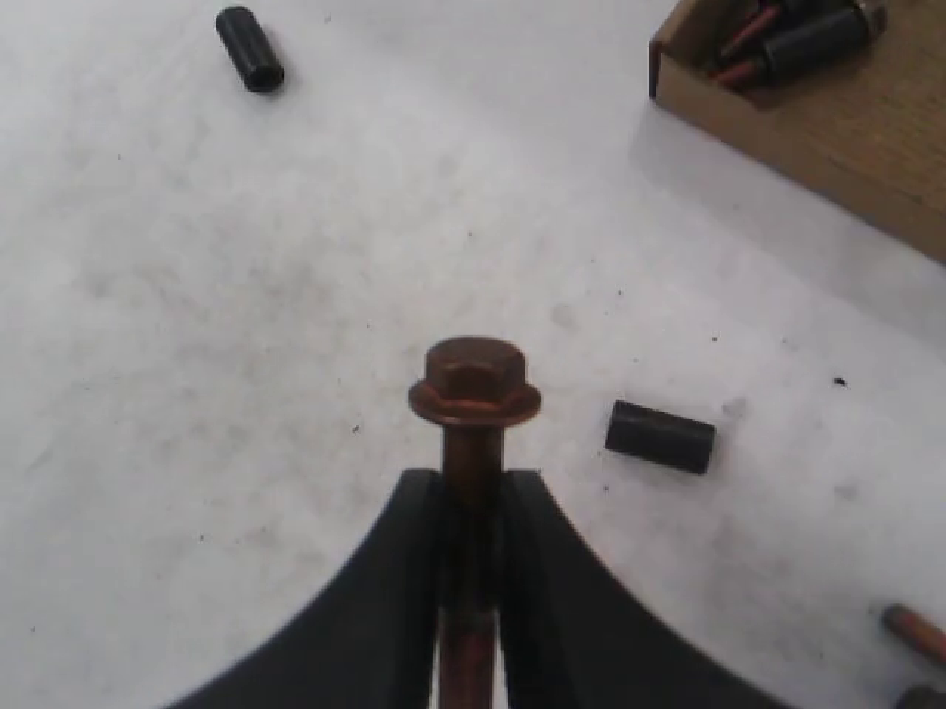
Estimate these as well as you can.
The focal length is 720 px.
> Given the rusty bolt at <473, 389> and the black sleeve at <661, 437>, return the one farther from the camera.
black sleeve
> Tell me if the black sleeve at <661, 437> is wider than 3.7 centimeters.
No.
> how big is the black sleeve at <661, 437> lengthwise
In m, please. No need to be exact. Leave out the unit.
0.03
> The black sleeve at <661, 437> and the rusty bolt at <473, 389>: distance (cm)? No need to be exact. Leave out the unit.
15
